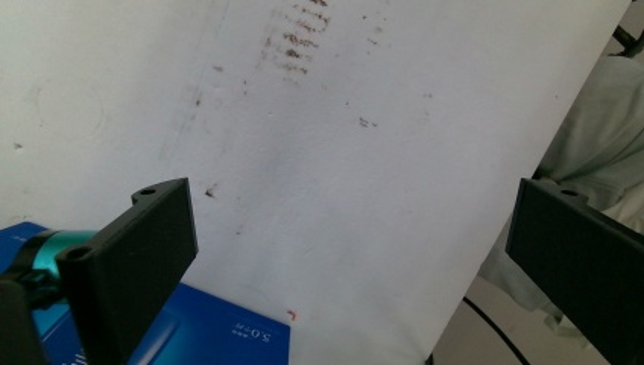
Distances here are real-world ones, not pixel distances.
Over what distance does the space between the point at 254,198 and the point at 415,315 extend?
0.192 m

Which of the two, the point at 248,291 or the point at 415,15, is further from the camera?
the point at 248,291

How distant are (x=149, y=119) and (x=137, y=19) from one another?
76 mm

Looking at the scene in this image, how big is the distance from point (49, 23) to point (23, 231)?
0.164 metres

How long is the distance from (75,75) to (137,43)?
0.056m

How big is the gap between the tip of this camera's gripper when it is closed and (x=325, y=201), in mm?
178

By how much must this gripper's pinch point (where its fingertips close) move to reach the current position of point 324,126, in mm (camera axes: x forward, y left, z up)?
(165, 8, 54)

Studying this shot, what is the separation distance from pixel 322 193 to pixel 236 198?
0.246 ft

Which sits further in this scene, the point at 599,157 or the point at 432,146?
the point at 599,157

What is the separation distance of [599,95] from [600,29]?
5.96 inches

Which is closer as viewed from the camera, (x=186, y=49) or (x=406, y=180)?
(x=186, y=49)

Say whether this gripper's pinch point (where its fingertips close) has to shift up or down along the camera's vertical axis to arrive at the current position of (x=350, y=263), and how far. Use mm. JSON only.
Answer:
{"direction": "down", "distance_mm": 67}

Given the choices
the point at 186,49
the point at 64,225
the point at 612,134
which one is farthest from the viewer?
the point at 612,134

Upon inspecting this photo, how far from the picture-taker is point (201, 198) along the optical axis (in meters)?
0.283

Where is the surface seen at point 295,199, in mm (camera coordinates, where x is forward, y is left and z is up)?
(289, 23, -15)

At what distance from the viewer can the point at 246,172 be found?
28.2 cm

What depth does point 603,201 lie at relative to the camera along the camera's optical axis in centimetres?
40.5

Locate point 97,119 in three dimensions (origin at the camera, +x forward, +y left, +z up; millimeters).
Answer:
(265, 182, 51)

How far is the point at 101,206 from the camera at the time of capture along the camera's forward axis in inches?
10.98

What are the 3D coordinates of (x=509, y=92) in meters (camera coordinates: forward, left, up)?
(0.284, -0.162, 0.078)

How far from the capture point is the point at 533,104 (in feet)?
0.942

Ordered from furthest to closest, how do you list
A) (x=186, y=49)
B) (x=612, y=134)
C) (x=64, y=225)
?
(x=612, y=134)
(x=64, y=225)
(x=186, y=49)

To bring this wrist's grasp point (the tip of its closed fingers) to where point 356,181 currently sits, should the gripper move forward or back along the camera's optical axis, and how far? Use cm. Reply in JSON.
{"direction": "forward", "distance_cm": 17.6}

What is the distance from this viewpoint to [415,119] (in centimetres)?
28.3

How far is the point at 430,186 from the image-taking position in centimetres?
29.5

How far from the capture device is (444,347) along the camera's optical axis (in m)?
1.115

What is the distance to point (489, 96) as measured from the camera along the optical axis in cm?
28.3
